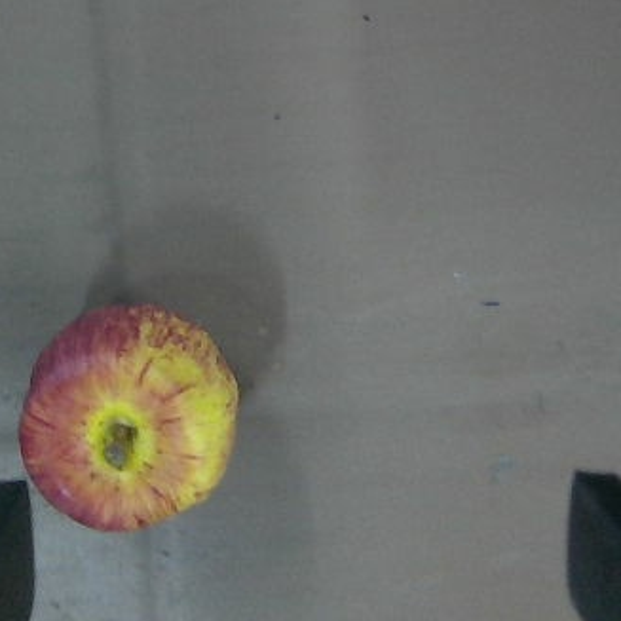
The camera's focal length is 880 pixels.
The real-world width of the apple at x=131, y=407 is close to 6.4 centimeters.
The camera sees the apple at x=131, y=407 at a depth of 26.2 centimeters.
